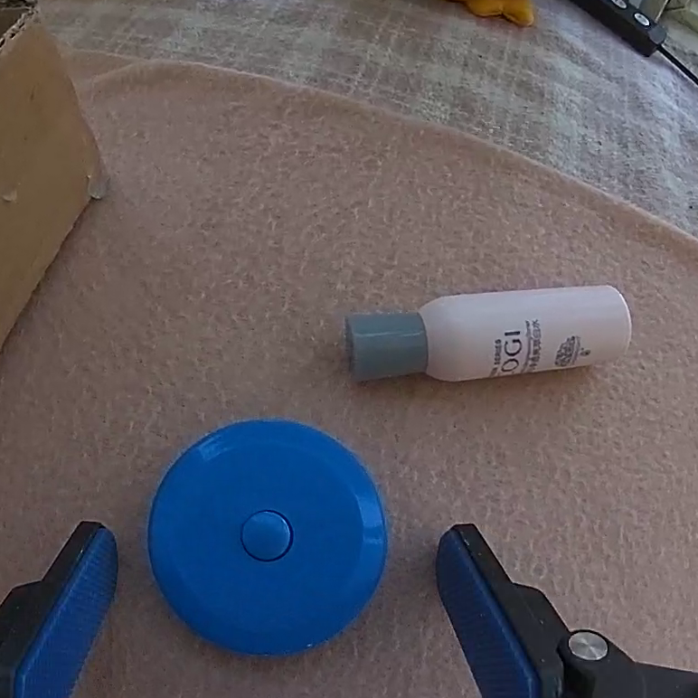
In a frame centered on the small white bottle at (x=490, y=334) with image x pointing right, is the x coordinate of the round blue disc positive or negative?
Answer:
negative
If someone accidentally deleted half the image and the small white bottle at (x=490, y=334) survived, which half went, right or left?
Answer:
left
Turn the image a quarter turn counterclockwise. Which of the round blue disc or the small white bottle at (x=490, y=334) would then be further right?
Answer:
the round blue disc
